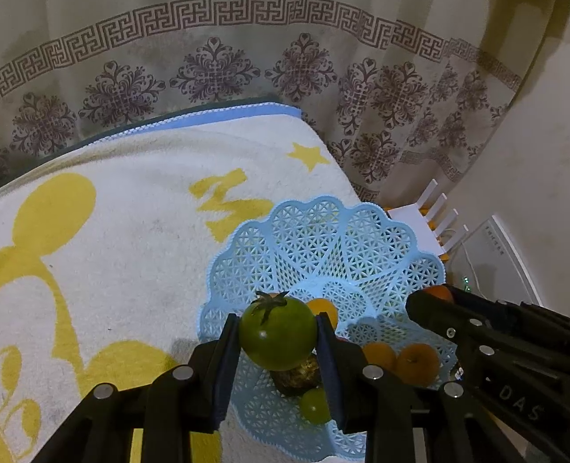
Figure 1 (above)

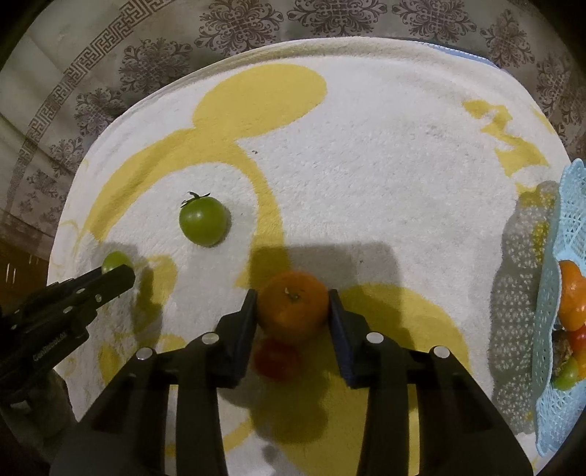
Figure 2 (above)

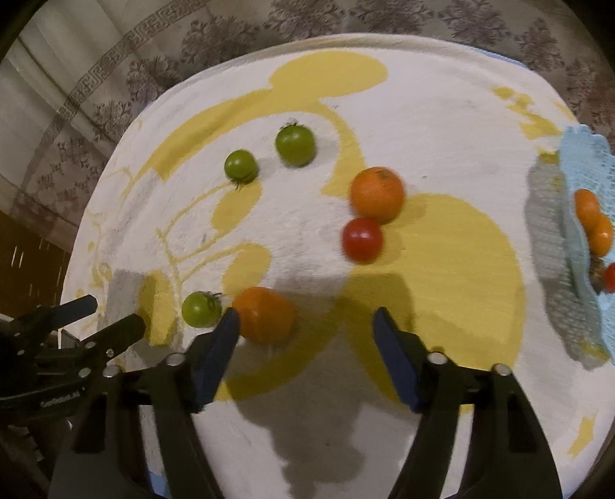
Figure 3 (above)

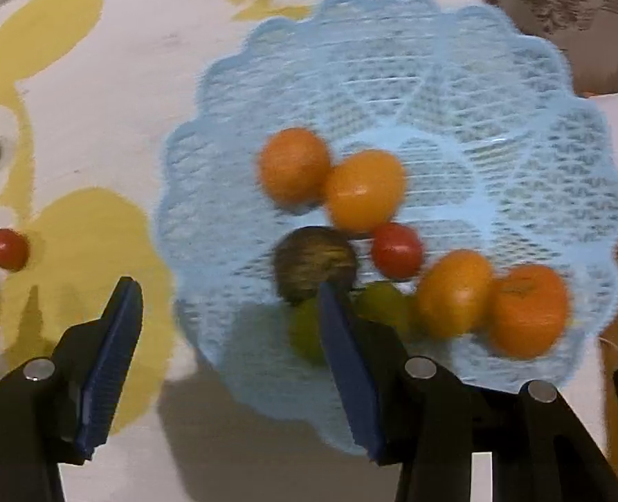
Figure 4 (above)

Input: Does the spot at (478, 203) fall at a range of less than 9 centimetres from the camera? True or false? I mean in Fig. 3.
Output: false
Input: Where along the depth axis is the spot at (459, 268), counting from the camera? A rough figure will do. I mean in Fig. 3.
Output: It's roughly 14 centimetres from the lens.
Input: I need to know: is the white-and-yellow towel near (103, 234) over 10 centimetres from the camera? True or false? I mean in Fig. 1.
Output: true
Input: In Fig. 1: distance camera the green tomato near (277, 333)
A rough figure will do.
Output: The camera is 10 centimetres from the green tomato near (277, 333).
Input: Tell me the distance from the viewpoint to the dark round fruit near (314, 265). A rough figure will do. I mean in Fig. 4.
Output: 19 centimetres or so.
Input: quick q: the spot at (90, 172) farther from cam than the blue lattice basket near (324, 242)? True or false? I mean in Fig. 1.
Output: true
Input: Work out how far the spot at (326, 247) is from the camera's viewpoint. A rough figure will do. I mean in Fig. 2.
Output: It's 14 centimetres away.
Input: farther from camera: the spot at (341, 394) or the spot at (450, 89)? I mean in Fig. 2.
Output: It's the spot at (450, 89).
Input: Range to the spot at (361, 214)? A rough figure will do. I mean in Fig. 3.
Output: Estimated at 15 centimetres.
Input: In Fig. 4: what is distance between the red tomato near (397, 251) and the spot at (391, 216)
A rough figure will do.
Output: Around 2 centimetres.
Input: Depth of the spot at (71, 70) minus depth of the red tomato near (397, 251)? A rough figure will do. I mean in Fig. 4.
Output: 9 centimetres more distance.
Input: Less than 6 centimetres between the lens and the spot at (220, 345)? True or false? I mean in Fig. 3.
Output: false
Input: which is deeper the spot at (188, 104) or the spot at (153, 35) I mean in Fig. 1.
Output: It's the spot at (188, 104).
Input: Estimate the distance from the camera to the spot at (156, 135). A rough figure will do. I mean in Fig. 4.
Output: The depth is 25 centimetres.
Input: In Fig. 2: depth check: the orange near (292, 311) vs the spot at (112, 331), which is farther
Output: The spot at (112, 331) is the farther one.
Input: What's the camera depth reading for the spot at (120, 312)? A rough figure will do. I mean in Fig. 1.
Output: 22 centimetres, roughly.
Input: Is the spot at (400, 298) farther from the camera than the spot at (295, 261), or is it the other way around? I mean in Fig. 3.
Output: Probably the spot at (295, 261).
